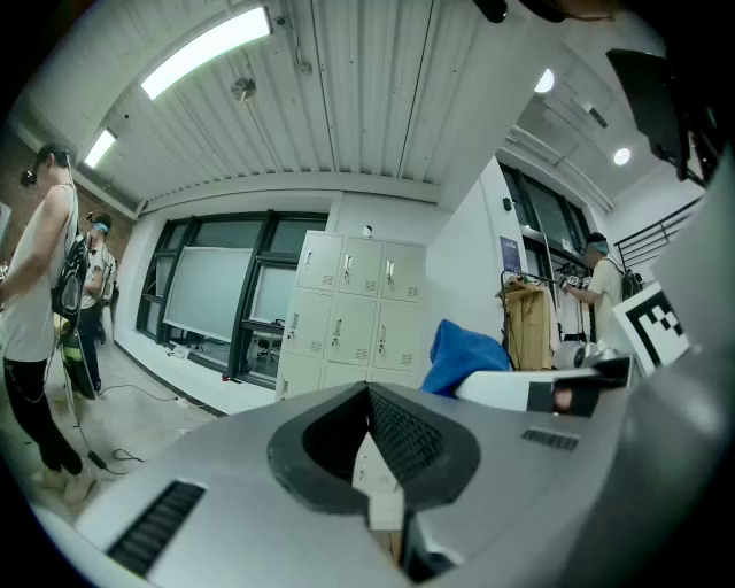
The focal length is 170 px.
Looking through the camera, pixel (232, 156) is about 1.48 meters away.
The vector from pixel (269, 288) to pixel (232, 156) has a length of 1.79 meters.
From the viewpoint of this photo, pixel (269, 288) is 2.00 meters away.
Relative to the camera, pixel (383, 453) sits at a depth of 0.08 meters.
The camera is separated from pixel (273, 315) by 1.92 meters.
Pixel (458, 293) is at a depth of 1.69 meters.
